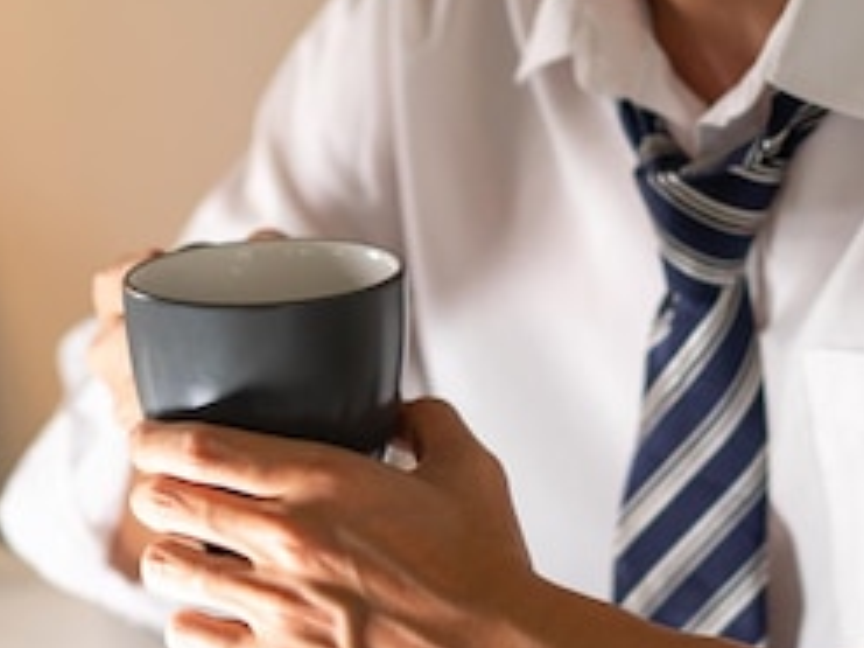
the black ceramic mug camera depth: 4 feet.
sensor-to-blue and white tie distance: 6 feet.
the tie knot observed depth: 5 feet.
